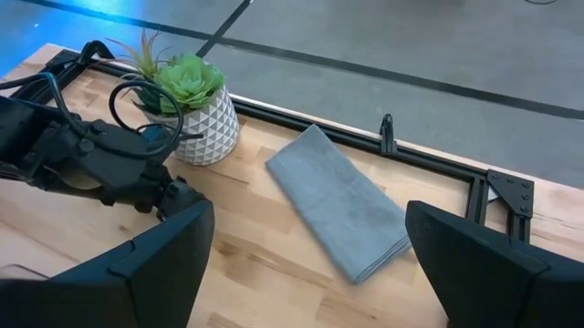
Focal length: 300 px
At its longest, the grey cloth measures roughly twenty-four centimetres.
The grey cloth has a width of twelve centimetres.
Measured from the camera, the grey cloth is forty-four centimetres away.
